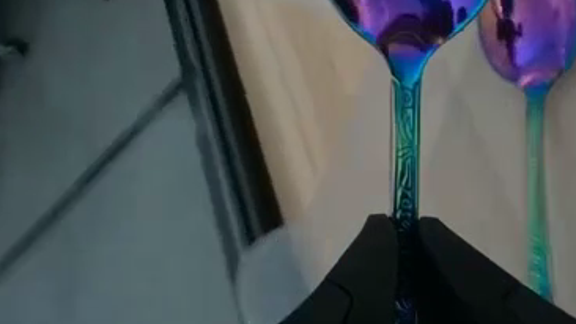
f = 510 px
Find the distance between pixel (181, 98) and pixel (356, 280). I need it in feet. Tell me briefly.
Roughly 6.5 feet.
How much is the distance from pixel (559, 126) to pixel (10, 139)? I need it in feet. Tell me briefly.
Best guess: 11.5 feet.
If I'm looking through this camera, how far away is pixel (10, 139)? I need it in feet. Answer in a sentence.
Its depth is about 10.6 feet.
depth of pixel (181, 98)
I need it in feet. Tell me briefly.
Maybe 6.5 feet.
